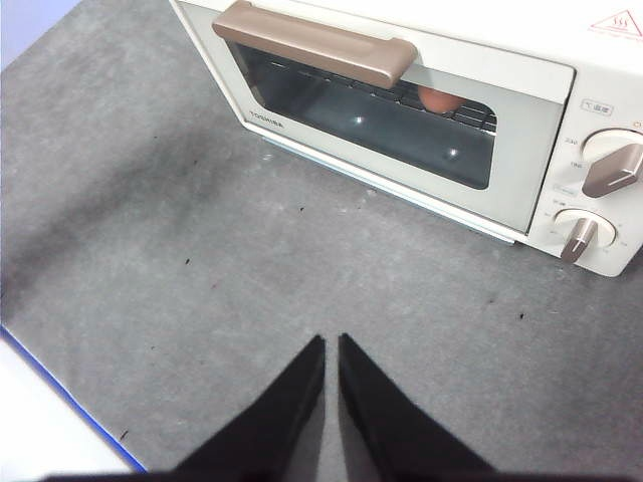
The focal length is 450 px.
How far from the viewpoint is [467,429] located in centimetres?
32.3

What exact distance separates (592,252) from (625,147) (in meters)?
0.11

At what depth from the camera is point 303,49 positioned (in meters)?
0.27

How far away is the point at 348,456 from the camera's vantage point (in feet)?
0.33

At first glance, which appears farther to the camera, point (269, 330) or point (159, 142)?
point (159, 142)

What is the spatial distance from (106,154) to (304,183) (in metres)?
0.26

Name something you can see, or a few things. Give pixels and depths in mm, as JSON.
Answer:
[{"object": "egg", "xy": [439, 98], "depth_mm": 281}]

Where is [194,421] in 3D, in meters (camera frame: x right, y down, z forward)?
(-0.110, 0.148, 0.369)

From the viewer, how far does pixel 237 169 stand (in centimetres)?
48.8

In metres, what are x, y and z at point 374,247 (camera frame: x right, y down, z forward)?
(0.040, 0.007, 0.407)

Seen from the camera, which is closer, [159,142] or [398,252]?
[398,252]

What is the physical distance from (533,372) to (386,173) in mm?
194

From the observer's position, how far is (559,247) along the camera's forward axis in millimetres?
325

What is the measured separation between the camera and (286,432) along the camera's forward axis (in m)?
0.07

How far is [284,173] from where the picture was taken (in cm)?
47.1

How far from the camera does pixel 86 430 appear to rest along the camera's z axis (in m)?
0.39

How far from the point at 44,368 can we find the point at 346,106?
1.243ft
